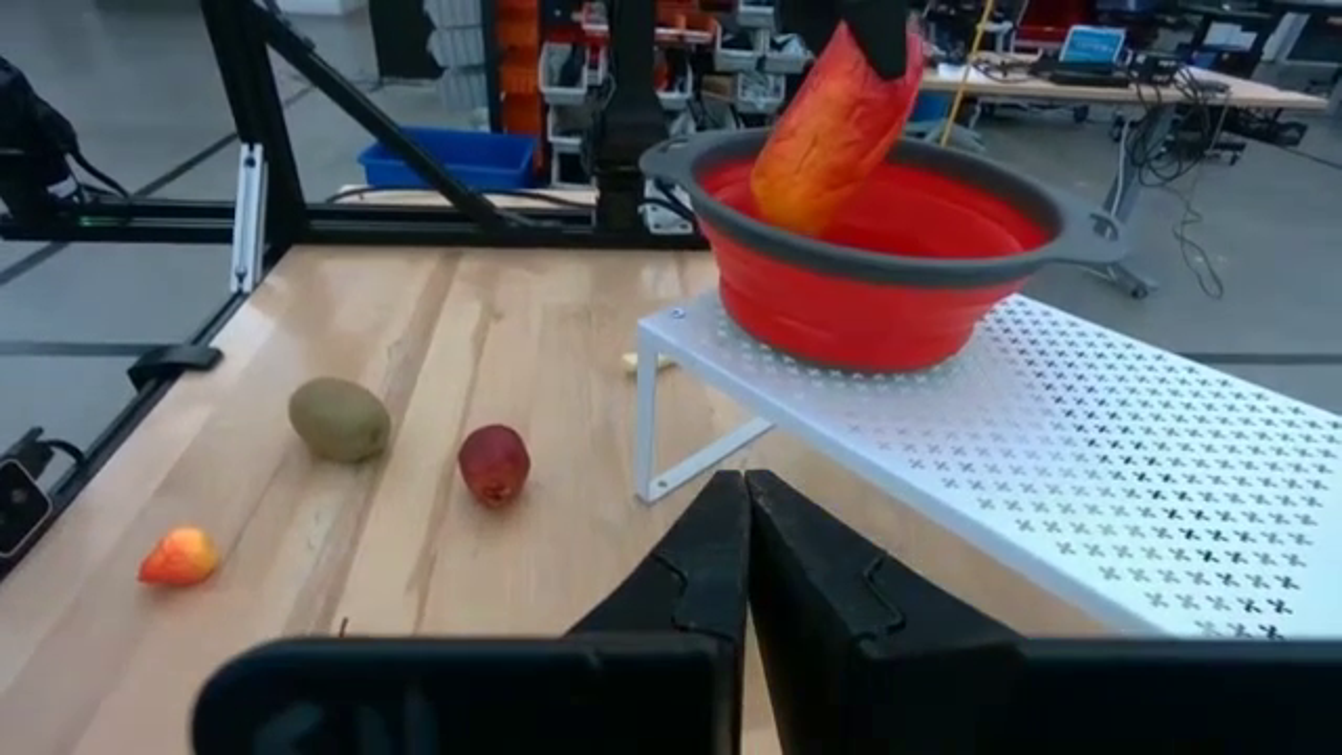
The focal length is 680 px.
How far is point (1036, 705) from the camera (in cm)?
3.4
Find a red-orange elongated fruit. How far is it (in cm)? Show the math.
Pixel: (841, 124)
Edge pixels: (796, 96), (885, 152)
Apparent size = √((885 - 796)² + (152 - 96)²) = 105 px
Physical size ≈ 5.2 cm
Distance from the camera = focal length × physical size / apparent size = 680 × 5.2 / 105 = 33.7 cm
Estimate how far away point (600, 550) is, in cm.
41.8
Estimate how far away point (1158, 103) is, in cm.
225.3
